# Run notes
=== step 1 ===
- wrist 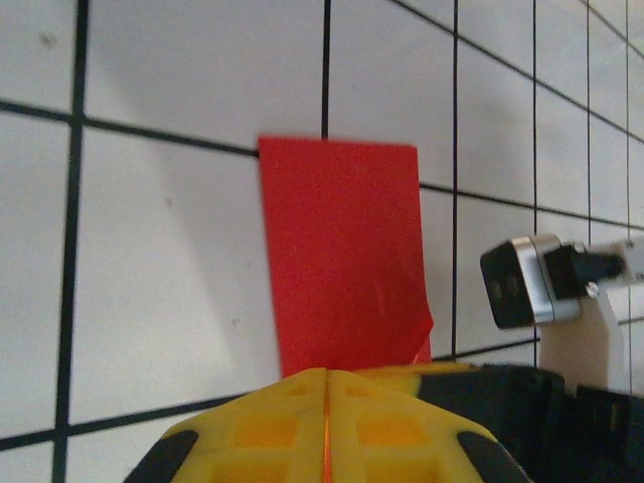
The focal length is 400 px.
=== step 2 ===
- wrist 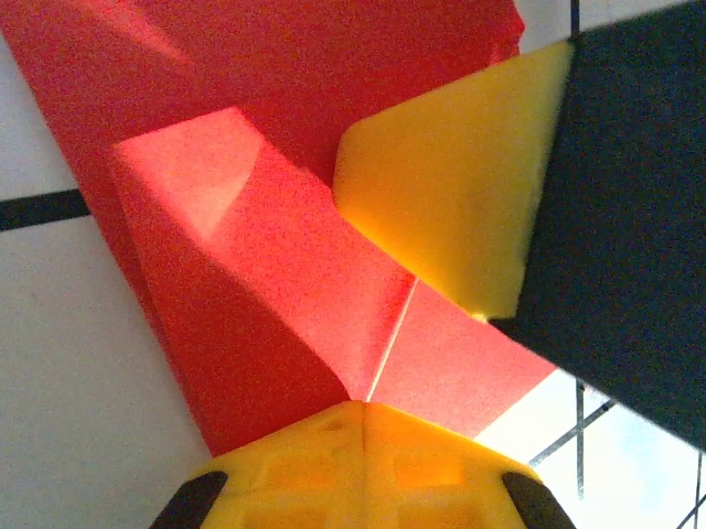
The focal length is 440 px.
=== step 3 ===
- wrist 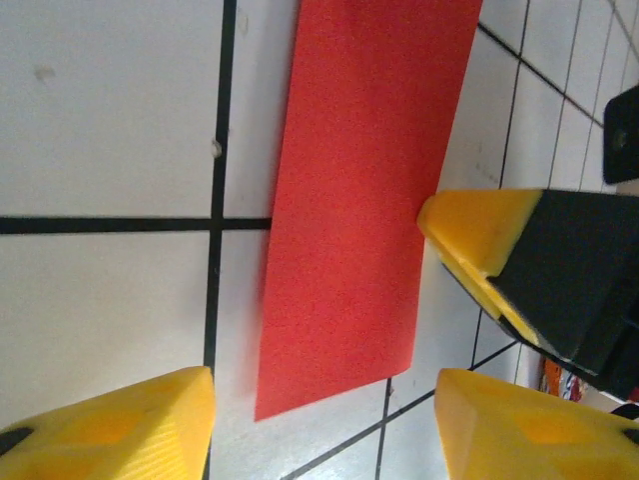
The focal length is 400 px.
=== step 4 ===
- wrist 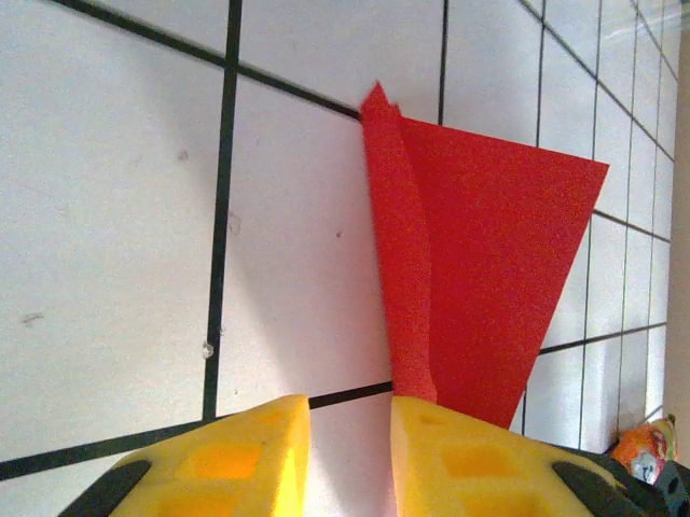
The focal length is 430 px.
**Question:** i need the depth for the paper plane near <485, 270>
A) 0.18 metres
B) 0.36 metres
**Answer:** A) 0.18 metres

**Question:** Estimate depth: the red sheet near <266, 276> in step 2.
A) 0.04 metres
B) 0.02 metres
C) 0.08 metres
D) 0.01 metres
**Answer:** C) 0.08 metres

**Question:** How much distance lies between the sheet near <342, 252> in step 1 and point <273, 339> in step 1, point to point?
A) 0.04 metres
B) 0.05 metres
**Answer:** B) 0.05 metres

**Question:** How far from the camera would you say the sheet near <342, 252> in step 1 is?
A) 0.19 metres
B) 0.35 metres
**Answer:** A) 0.19 metres

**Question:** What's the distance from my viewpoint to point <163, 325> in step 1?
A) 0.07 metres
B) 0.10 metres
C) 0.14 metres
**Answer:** C) 0.14 metres

